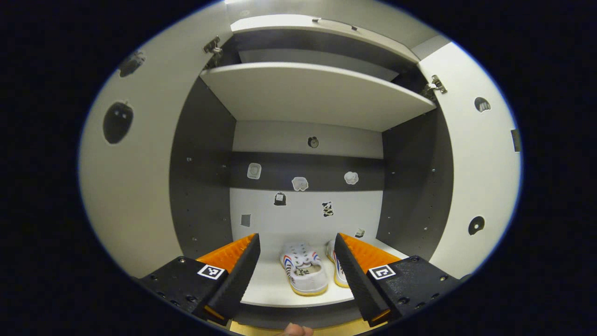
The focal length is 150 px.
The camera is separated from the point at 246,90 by 10.0 in.
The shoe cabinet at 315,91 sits 10.2 in from the camera.
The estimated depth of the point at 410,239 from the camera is 10.1 in.
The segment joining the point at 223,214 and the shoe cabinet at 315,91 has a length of 15.5 in.
